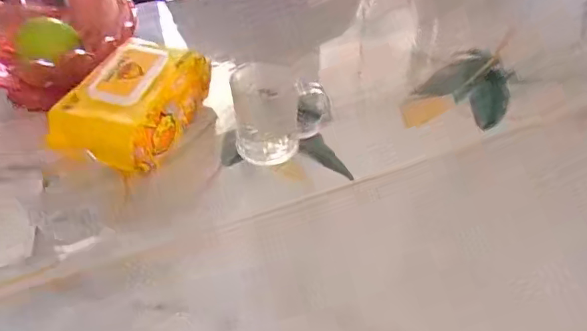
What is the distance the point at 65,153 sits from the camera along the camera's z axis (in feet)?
1.69

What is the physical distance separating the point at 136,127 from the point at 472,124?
1.257 feet

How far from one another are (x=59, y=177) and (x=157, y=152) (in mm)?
100

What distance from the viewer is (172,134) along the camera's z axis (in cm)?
58.0

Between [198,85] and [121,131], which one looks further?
[198,85]

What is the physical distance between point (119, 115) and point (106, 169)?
57 mm

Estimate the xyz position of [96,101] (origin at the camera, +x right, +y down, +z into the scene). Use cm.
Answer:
(-20.4, -6.6, 54.6)

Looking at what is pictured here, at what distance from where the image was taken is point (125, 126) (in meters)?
0.53

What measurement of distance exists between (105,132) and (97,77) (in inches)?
3.67

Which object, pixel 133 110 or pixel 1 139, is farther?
pixel 1 139

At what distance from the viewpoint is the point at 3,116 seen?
0.74 m

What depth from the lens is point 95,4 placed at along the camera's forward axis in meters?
0.79

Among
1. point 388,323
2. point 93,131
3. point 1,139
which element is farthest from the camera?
point 1,139

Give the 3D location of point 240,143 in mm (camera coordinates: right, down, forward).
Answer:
(-59, -25, 589)

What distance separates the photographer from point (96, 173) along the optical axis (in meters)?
0.52

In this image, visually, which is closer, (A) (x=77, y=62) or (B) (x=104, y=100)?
(B) (x=104, y=100)

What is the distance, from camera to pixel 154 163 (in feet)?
1.81

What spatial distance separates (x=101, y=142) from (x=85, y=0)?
14.38 inches

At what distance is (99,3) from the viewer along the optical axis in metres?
0.79

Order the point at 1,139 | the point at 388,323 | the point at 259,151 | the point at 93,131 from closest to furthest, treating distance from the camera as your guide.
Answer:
the point at 388,323 → the point at 93,131 → the point at 259,151 → the point at 1,139

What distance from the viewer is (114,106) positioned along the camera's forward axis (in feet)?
1.77

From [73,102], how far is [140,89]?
0.225 ft

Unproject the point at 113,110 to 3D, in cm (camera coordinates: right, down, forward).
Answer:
(-18.4, -5.6, 53.8)
